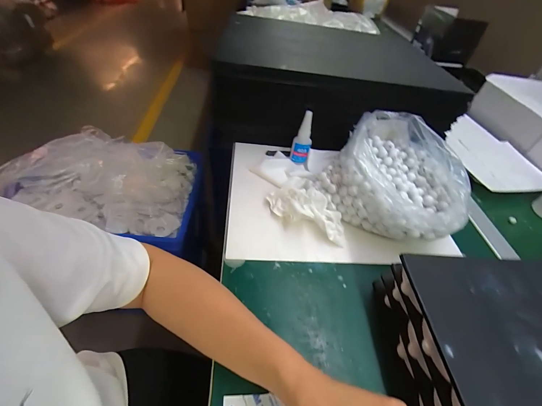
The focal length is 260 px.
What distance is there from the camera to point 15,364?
18.7 centimetres

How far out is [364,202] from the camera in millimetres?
406

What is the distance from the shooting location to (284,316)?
325 mm

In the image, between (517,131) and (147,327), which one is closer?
(147,327)

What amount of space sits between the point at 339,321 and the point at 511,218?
442mm

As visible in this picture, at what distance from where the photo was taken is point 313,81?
46.9cm

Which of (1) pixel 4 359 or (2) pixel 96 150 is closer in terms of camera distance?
(1) pixel 4 359

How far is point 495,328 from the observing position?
0.846ft

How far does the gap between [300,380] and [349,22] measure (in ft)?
4.214

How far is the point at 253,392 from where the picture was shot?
0.879 feet

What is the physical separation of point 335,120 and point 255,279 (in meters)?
0.360

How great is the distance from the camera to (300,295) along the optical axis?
34.8cm

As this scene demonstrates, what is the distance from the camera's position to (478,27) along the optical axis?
38.96 inches

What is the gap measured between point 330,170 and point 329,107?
13.9 cm

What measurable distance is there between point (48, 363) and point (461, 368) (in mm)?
339

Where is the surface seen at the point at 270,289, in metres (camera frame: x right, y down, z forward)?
(-0.001, 0.113, 0.347)

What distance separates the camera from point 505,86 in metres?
0.793

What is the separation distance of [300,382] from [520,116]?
109.7 centimetres

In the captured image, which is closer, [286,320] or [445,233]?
[286,320]

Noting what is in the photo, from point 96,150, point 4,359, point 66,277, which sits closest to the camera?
point 4,359

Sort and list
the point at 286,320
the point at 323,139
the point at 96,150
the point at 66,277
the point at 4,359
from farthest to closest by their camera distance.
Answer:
the point at 96,150, the point at 323,139, the point at 286,320, the point at 66,277, the point at 4,359

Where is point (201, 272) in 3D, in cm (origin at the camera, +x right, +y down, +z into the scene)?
(-8.1, 8.1, 30.8)

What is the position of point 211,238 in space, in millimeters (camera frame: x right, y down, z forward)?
(-216, 131, 962)
